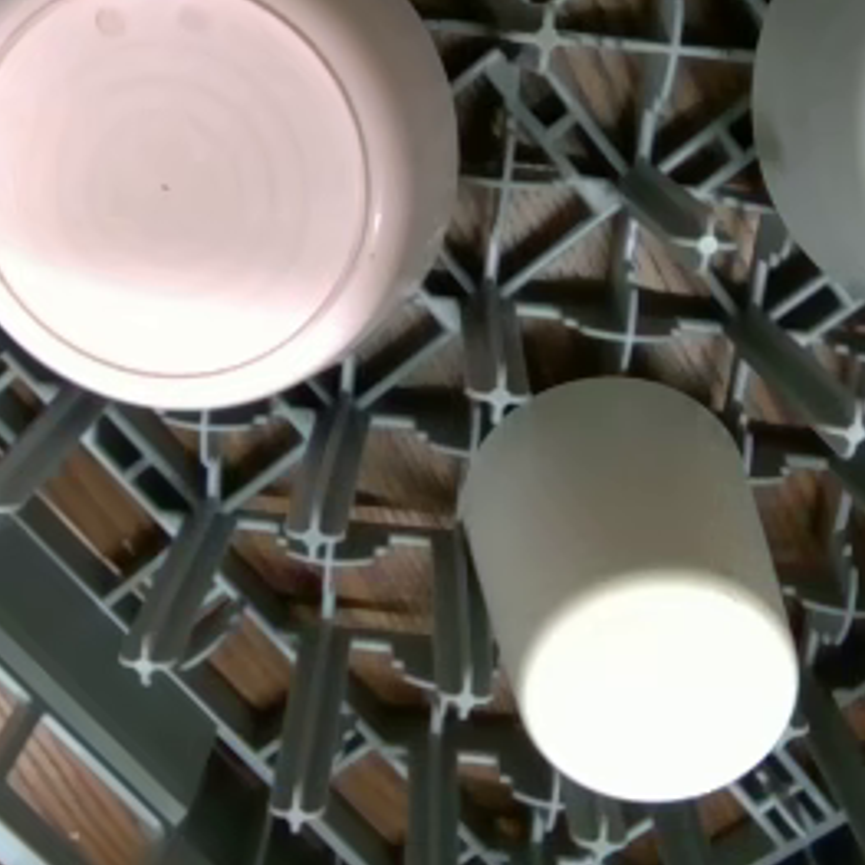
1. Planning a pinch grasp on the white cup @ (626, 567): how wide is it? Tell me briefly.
My estimate is 6.0 centimeters.
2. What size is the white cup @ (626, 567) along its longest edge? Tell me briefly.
My estimate is 9.8 centimeters.
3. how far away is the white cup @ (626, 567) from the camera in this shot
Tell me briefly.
I'd estimate 21.0 centimeters.
